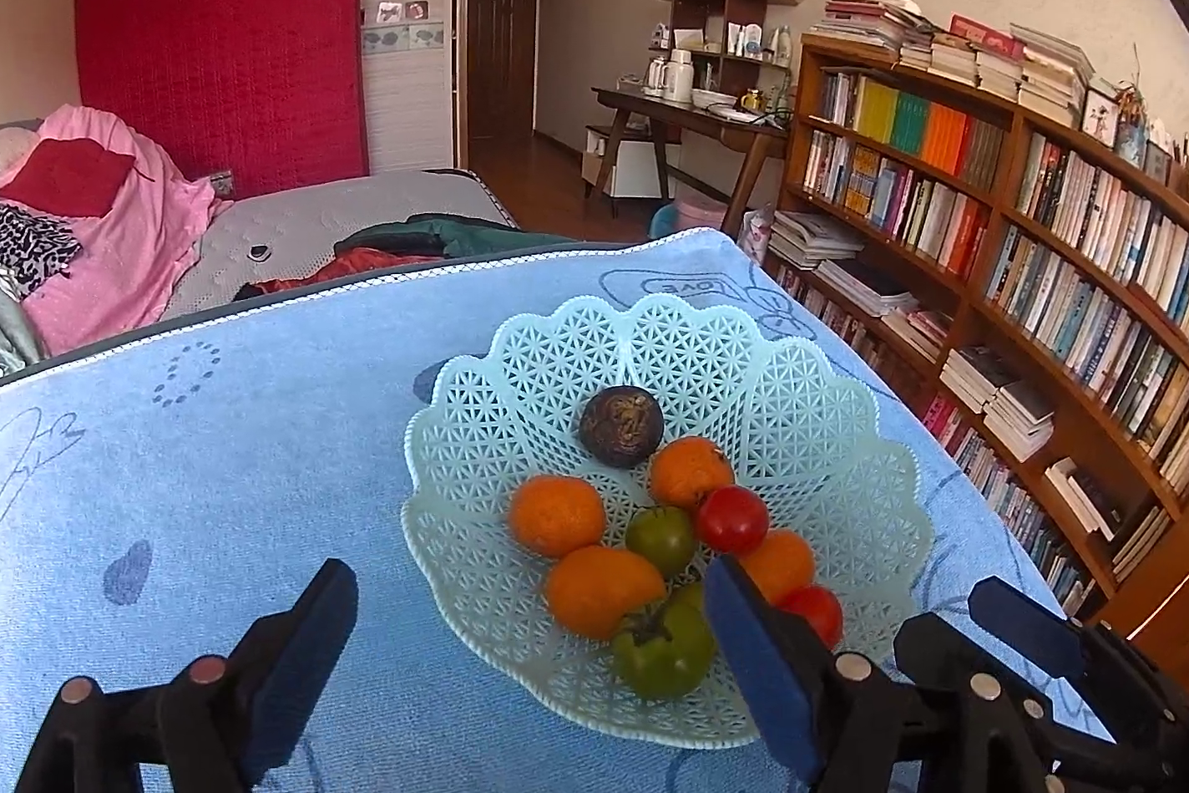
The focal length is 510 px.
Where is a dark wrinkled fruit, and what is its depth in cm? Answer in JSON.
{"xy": [620, 428], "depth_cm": 24.0}
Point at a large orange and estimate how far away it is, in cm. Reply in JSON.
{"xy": [593, 587], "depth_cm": 17.4}
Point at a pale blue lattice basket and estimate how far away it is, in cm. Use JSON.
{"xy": [796, 428], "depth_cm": 23.8}
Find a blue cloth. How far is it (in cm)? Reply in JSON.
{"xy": [106, 515], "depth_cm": 20.8}
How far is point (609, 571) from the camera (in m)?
0.18
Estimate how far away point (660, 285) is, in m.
0.40
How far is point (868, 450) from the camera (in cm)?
20.3
